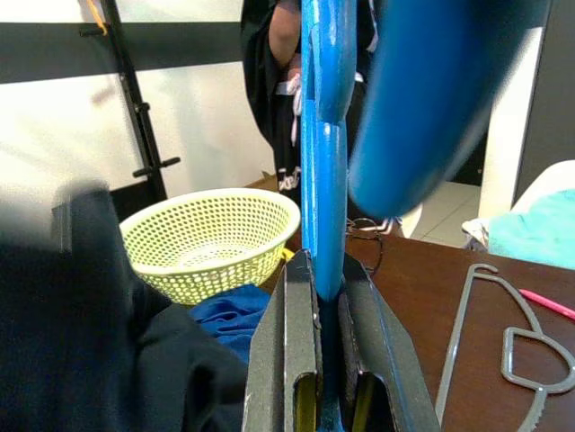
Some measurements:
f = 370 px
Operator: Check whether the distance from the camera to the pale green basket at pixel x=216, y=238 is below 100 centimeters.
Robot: yes
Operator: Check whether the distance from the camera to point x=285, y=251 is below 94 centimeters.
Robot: yes
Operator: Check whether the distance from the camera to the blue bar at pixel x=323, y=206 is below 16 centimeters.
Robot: yes
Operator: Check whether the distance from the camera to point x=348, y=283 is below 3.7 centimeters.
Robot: no
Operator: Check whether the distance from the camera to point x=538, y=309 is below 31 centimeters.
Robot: no
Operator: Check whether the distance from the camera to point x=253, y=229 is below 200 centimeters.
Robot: yes
